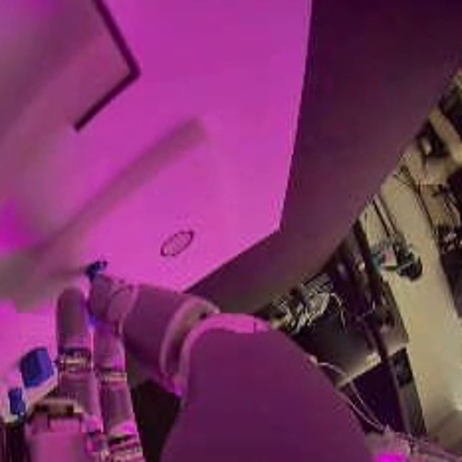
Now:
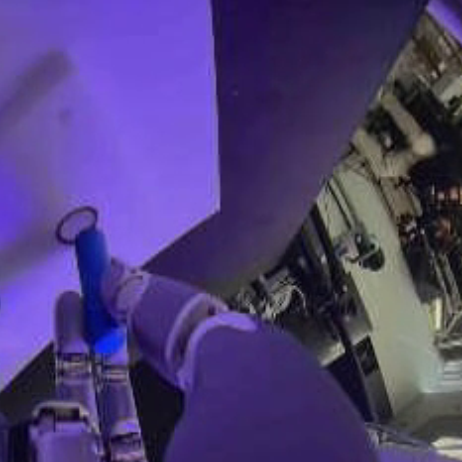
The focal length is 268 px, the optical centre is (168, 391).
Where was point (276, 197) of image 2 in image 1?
[325, 217]
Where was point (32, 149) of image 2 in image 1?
[158, 184]
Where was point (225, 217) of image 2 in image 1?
[281, 234]
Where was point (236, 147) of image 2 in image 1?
[300, 181]
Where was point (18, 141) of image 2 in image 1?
[151, 177]
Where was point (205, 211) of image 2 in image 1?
[266, 230]
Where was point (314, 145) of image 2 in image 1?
[362, 174]
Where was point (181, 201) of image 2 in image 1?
[250, 223]
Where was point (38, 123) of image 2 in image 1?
[167, 165]
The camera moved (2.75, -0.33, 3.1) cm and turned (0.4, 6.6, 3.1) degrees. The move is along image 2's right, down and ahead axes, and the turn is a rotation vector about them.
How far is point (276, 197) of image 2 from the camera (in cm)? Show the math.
Same point in image 1: (325, 217)
Lens distortion: too large to triangulate
Estimated depth ≈ 24.1 cm
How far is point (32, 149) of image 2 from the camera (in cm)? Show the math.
Same point in image 1: (158, 184)
Lens distortion: too large to triangulate
Estimated depth ≈ 7.2 cm
